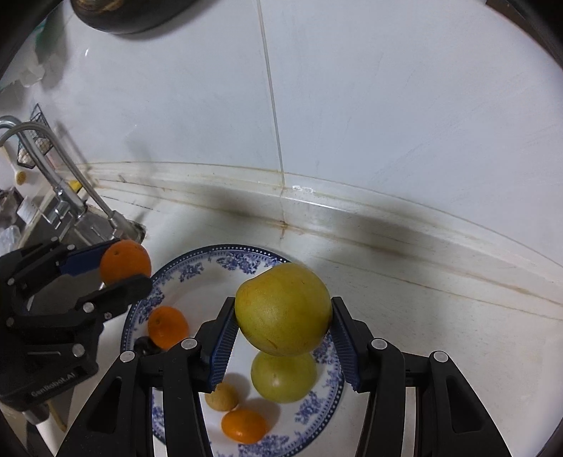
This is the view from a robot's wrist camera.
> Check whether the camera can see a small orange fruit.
Yes.
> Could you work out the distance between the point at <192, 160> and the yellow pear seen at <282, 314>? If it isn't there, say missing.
Roughly 20.9 cm.
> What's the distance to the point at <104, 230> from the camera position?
Roughly 29.9 cm.
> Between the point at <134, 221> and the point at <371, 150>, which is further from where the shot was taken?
The point at <134, 221>.
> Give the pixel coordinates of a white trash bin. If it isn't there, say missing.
missing
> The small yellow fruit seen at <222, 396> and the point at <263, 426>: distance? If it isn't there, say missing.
Roughly 3.9 cm.
